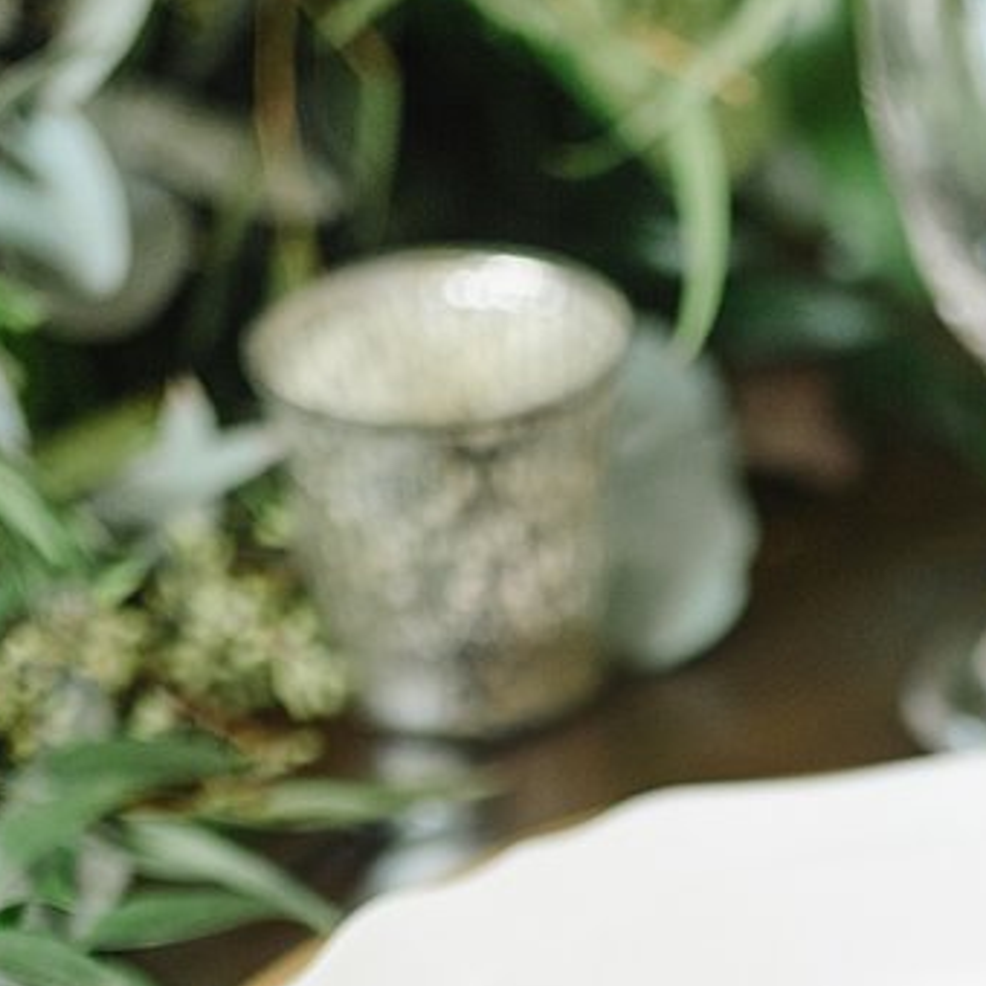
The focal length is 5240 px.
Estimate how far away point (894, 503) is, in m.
0.965
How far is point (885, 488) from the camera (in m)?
0.971
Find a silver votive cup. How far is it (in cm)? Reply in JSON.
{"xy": [453, 477], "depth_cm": 83.4}
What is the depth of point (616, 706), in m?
0.887
